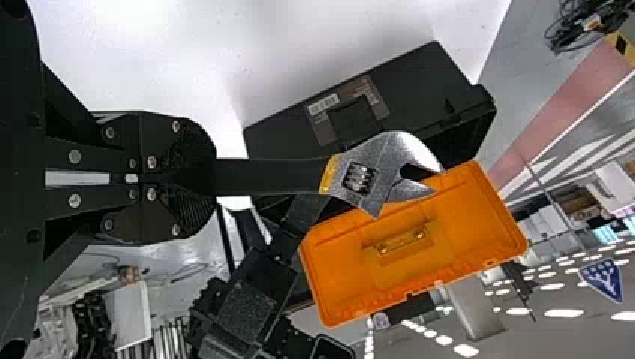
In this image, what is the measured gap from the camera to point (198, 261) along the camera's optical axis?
3.696m

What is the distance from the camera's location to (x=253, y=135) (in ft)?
1.653

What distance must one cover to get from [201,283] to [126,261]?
1488 mm

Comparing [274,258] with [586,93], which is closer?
[274,258]

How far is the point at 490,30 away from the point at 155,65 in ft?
1.610

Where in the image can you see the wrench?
(384, 172)

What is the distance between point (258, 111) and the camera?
1.627ft

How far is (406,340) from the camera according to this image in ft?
20.563

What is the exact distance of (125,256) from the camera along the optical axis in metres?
2.903

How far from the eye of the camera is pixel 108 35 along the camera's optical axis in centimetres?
31.8

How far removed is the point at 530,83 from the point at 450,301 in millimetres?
5118

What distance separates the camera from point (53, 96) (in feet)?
0.330

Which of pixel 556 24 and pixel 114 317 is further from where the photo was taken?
pixel 114 317

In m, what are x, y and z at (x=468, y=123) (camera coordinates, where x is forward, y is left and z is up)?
(0.505, -0.235, 0.086)

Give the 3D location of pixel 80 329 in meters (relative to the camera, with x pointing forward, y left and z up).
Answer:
(3.333, 2.460, -1.577)

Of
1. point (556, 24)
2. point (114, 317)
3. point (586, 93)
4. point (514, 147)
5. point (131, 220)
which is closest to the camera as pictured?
point (131, 220)

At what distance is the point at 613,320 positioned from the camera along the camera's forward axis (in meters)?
5.084

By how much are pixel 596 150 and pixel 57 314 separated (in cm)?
738.3
